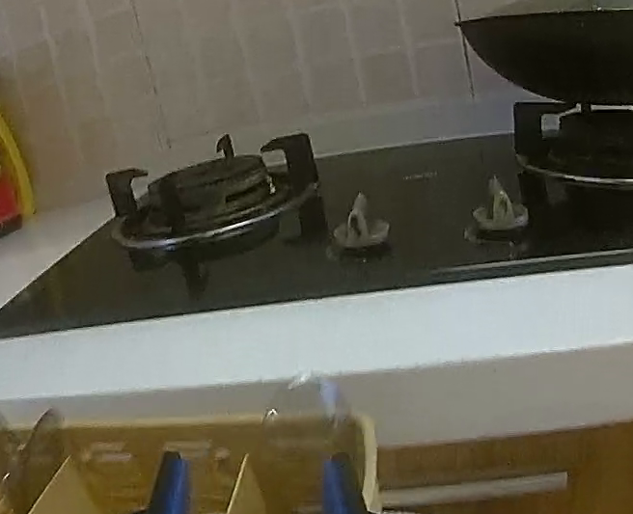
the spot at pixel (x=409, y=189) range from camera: 0.55 metres.
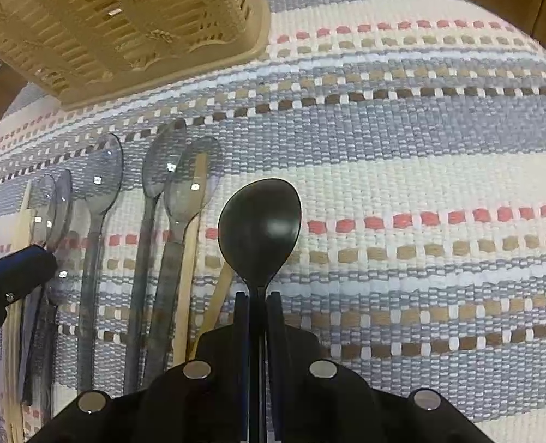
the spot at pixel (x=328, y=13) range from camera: 0.19 metres.
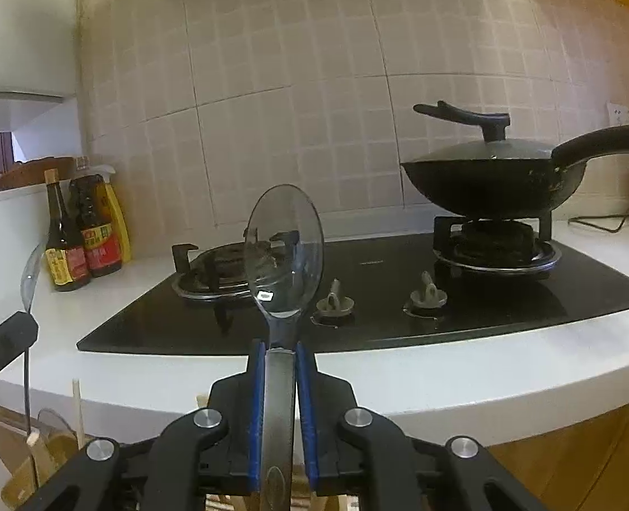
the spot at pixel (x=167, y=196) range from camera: 0.81 metres.
